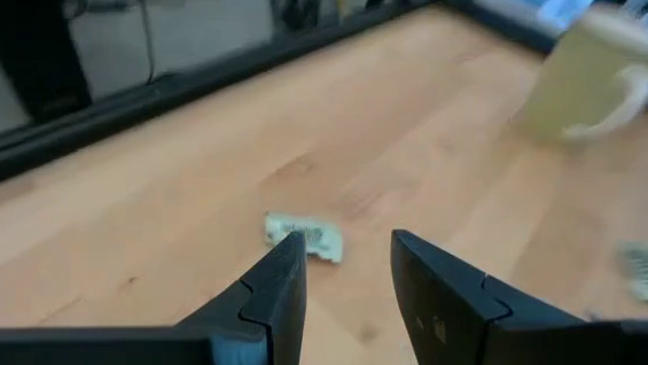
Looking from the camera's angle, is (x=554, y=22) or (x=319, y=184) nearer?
(x=319, y=184)

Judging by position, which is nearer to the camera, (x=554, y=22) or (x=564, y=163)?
(x=564, y=163)

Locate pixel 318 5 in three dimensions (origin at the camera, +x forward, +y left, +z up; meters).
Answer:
(1.662, 0.027, 0.802)

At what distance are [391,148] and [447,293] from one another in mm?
292

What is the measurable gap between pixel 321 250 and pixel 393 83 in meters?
0.255

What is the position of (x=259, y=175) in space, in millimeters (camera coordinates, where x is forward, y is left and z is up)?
(302, 53, 6)

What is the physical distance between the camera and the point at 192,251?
24.4 centimetres

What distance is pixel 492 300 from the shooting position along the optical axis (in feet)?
0.216

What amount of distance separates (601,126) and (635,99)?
37 millimetres

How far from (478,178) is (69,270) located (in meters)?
0.332

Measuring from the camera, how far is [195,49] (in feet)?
6.698

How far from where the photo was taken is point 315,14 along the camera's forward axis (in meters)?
1.680

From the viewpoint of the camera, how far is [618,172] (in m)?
0.400

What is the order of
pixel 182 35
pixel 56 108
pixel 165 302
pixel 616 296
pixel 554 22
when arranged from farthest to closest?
pixel 182 35, pixel 56 108, pixel 554 22, pixel 616 296, pixel 165 302

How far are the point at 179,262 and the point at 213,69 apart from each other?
21.5 centimetres

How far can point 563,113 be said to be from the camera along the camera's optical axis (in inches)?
15.23

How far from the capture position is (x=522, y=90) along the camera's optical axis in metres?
0.484

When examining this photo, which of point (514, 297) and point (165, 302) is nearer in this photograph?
point (514, 297)

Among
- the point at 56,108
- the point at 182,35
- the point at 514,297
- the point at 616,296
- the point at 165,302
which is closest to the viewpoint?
the point at 514,297

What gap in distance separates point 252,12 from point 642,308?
2629mm

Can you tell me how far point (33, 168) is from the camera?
26.4 centimetres

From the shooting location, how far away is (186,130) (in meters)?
0.322

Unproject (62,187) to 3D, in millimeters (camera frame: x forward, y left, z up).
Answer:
(258, 188, -4)
